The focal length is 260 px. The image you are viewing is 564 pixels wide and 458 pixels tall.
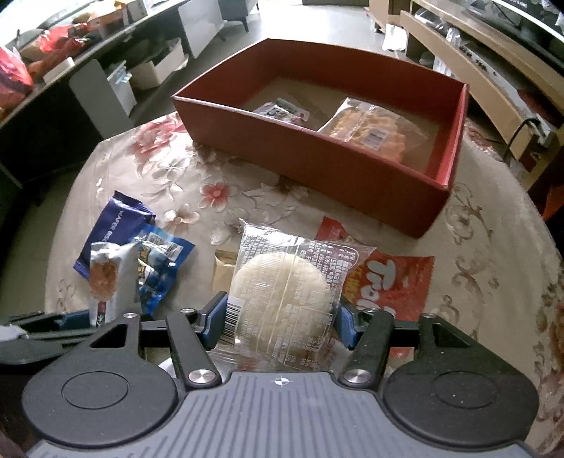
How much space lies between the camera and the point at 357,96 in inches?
11.41

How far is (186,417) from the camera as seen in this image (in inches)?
1.61

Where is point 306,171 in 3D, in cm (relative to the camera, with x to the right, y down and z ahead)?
(2.1, -5.4, 21.1)

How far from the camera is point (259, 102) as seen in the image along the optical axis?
308 millimetres

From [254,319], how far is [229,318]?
12 millimetres

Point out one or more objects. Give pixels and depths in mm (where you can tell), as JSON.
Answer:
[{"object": "clear-wrapped round rice cake", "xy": [280, 289]}, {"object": "red Trolli-style bag", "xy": [395, 282], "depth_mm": 177}, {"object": "lighter blue snack bag", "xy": [164, 261], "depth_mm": 197}, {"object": "small printed packet", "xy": [282, 111], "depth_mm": 264}, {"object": "floral tablecloth", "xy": [219, 190], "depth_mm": 243}, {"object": "red box", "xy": [317, 166], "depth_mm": 197}]

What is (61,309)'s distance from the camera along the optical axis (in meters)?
0.204

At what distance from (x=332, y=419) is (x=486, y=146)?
334mm

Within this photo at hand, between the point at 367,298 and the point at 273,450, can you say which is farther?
the point at 367,298

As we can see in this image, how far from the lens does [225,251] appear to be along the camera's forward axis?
20.4 cm

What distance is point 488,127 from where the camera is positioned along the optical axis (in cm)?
44.5

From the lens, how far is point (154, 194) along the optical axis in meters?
0.255

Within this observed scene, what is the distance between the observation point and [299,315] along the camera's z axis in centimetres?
11.0

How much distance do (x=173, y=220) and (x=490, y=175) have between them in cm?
33.1

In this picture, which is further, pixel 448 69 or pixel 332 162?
pixel 448 69

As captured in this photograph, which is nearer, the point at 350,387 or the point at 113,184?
the point at 350,387

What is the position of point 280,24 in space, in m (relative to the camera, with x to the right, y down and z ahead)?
(-0.003, -1.394, 1.307)

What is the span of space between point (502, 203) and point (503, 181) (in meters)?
0.033
